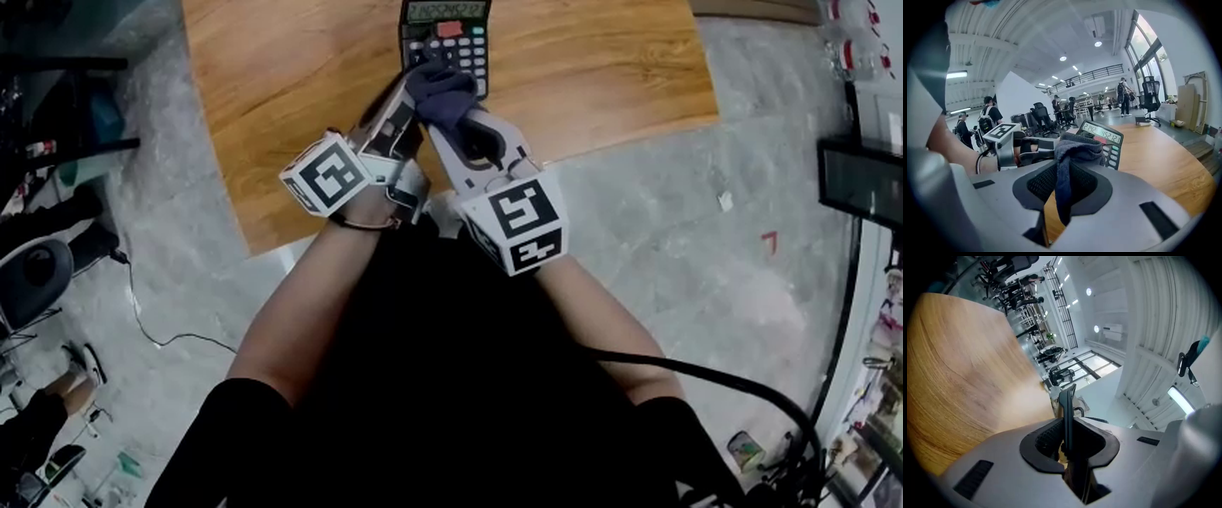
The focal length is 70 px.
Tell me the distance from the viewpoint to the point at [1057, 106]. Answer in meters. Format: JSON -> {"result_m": 3.87}
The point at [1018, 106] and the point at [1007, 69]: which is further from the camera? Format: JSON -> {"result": "point at [1018, 106]"}
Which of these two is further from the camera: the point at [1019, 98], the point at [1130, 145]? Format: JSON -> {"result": "point at [1019, 98]"}
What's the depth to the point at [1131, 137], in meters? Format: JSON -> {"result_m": 0.45}
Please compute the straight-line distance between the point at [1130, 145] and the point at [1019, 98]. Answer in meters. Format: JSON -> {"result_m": 4.15}
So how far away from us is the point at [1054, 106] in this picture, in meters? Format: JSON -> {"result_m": 3.86}
